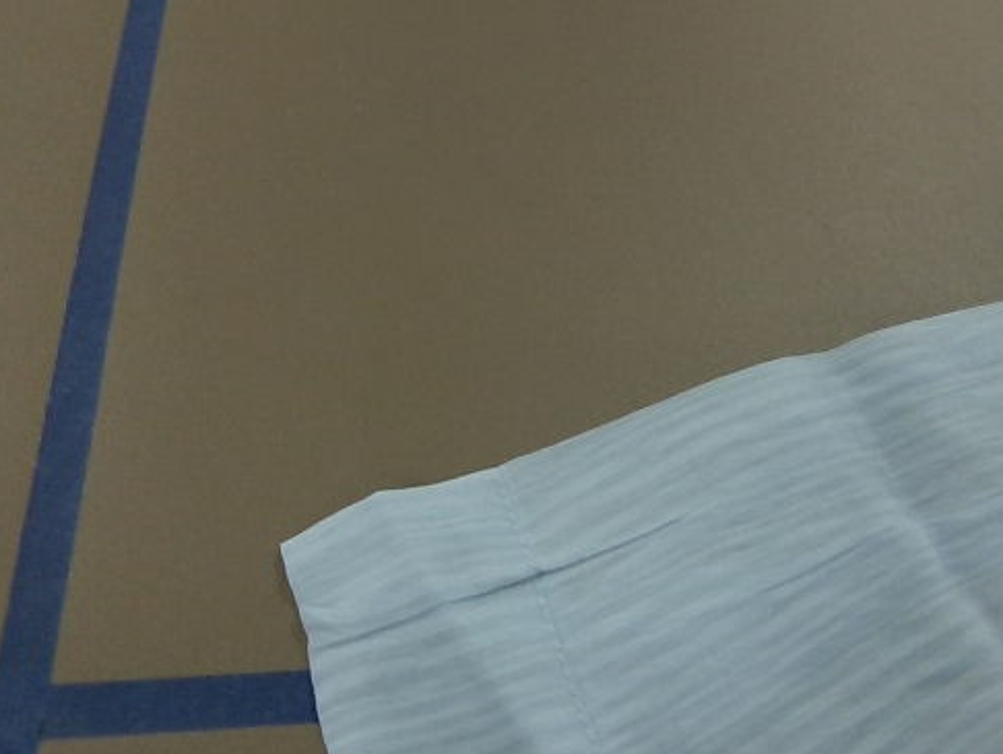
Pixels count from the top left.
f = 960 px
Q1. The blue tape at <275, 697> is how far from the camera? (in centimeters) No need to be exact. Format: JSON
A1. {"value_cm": 18}

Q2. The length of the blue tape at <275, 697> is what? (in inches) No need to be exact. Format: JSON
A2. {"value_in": 2}

